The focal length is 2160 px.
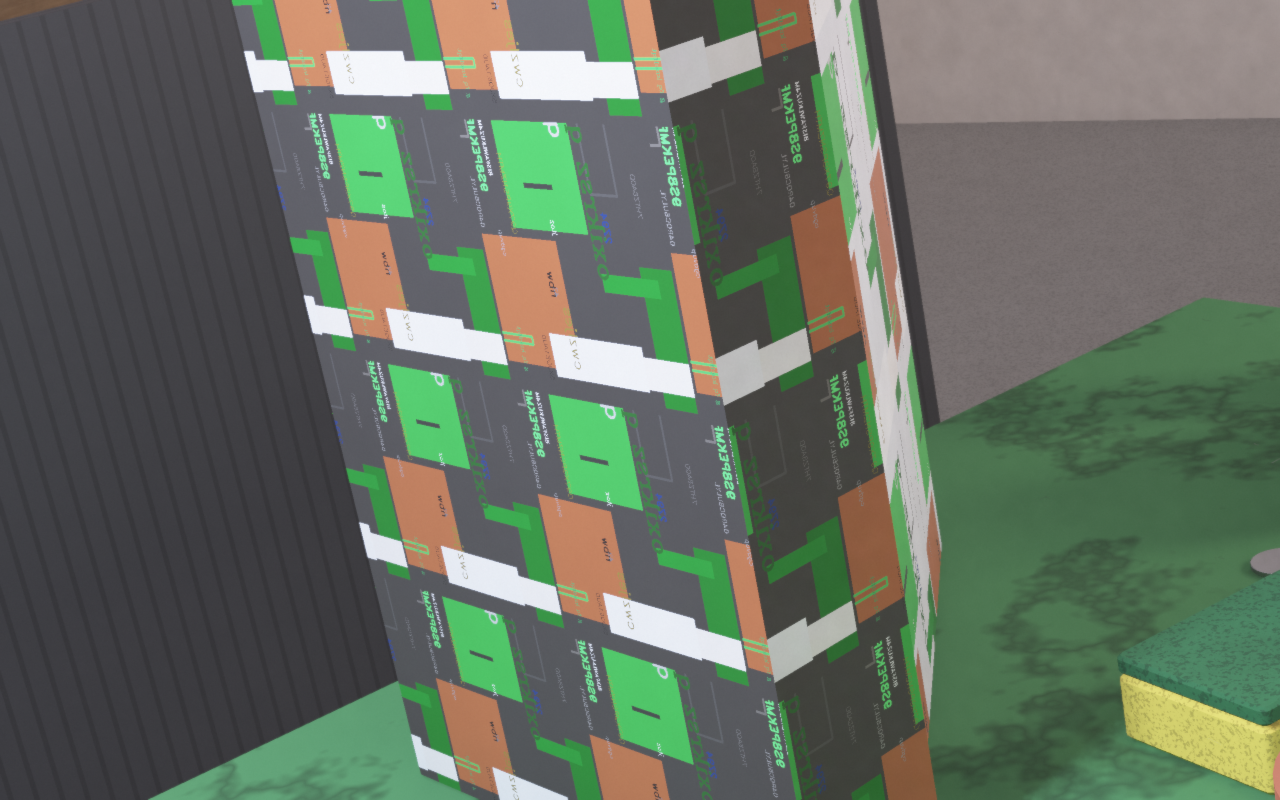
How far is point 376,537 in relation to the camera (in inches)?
26.89

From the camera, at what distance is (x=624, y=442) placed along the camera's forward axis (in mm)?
566

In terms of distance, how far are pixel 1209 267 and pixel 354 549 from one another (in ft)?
9.08

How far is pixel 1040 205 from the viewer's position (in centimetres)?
411.4

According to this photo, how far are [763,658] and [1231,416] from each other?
1.305 feet

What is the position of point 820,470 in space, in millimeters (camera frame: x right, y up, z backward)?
(46, -18, -556)

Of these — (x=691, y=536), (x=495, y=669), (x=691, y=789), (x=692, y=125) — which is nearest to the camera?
(x=692, y=125)

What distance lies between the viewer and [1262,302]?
333.8cm

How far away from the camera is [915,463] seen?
0.75m

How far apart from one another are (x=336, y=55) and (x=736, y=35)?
13.9cm

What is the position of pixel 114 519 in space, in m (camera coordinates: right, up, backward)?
(-0.230, -0.052, -0.943)

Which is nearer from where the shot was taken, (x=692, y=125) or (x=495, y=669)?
(x=692, y=125)

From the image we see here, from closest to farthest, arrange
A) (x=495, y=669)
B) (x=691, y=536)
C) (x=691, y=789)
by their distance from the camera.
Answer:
(x=691, y=536), (x=691, y=789), (x=495, y=669)

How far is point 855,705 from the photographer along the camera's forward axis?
1.888 feet

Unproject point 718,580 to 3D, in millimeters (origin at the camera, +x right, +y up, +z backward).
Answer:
(20, -47, -557)

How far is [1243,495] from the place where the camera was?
80.9 centimetres

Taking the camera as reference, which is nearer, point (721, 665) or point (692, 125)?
point (692, 125)

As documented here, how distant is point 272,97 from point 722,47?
0.581 feet

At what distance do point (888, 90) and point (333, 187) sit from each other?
605mm

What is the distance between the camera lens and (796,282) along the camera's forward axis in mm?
542

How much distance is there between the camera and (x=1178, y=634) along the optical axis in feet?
2.13

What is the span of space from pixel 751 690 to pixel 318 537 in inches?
18.85

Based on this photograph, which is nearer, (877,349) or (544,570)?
(544,570)
